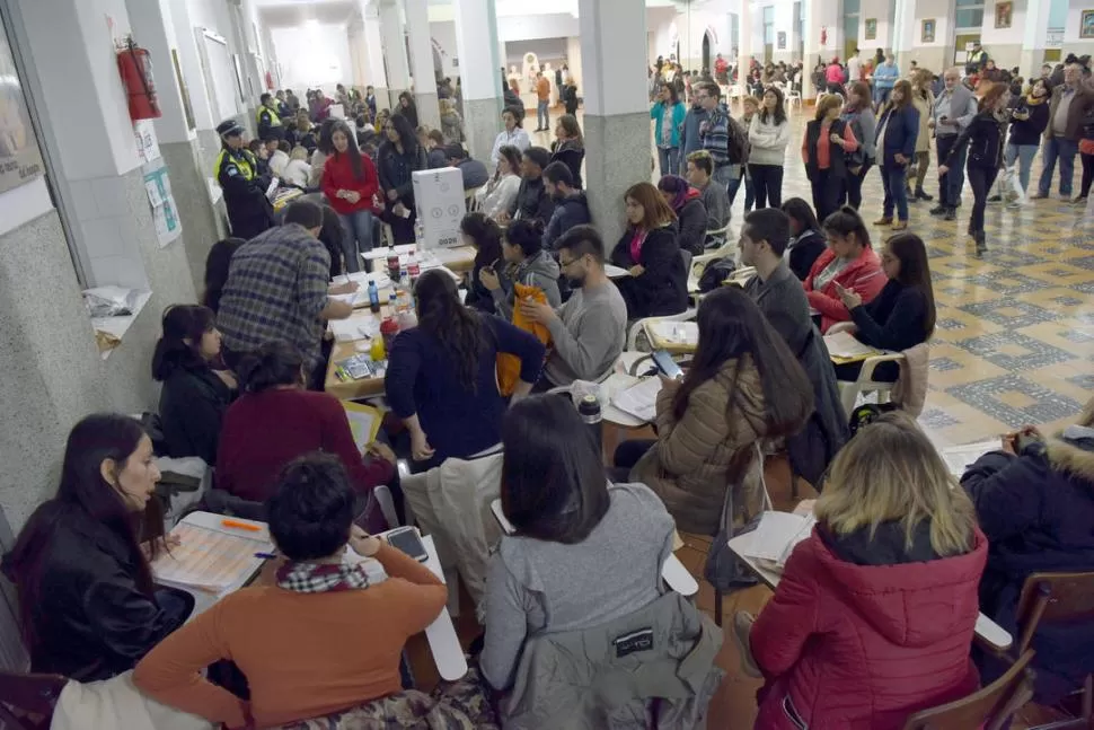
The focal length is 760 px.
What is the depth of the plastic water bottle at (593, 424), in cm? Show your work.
Edge pixels: (579, 400), (602, 448)
Physical size across the view ≈ 21.5 cm
Apparent size = √((602 − 579)² + (448 − 400)²) = 53 px
Depth = focal length × physical size ÷ apparent size = 760 × 21.5 ÷ 53 = 308.3 cm
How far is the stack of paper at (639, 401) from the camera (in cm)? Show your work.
Edge pixels: (612, 398), (656, 398)
Physical size across the view ≈ 19.3 cm
Apparent size = 656 − 612 = 44 px
Depth = focal length × physical size ÷ apparent size = 760 × 19.3 ÷ 44 = 333.4 cm
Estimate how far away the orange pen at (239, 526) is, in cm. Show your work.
Edge pixels: (220, 522), (262, 528)
Physical size across the view ≈ 13.6 cm
Apparent size = √((262 − 220)² + (528 − 522)²) = 42 px
Depth = focal length × physical size ÷ apparent size = 760 × 13.6 ÷ 42 = 246.1 cm
